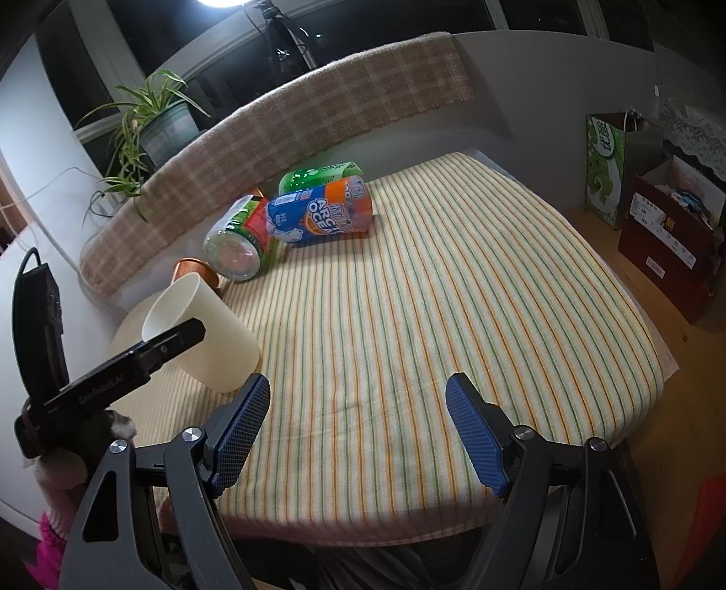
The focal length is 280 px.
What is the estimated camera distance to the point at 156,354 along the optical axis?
131 millimetres

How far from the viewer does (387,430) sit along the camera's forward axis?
0.16 meters

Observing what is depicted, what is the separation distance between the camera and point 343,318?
23.9 cm

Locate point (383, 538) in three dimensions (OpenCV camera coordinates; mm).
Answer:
(14, 156, 130)

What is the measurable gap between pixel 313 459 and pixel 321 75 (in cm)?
45.3

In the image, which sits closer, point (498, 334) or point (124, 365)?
point (124, 365)

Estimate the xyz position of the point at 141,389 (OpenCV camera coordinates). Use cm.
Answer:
(-31.2, 13.1, 28.8)

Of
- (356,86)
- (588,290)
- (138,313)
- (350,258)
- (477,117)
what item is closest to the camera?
(588,290)

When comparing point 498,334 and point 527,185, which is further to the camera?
point 527,185

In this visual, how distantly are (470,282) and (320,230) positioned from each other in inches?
6.83

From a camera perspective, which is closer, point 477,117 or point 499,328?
point 499,328

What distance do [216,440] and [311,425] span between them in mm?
125

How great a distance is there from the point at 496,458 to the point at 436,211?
0.27 m

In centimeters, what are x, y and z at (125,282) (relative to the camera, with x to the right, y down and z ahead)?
(-56.7, -3.4, 49.2)

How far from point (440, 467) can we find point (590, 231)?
630mm

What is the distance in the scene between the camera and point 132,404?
0.28 meters

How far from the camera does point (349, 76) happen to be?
318 mm

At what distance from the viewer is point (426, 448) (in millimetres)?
145

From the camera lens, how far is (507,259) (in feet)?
0.70

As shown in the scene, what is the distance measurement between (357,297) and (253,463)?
0.17m

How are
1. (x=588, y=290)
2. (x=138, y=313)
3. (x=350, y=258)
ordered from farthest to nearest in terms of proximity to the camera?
1. (x=138, y=313)
2. (x=350, y=258)
3. (x=588, y=290)

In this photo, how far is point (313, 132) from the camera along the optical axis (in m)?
0.37

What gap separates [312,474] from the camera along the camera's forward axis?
0.15m
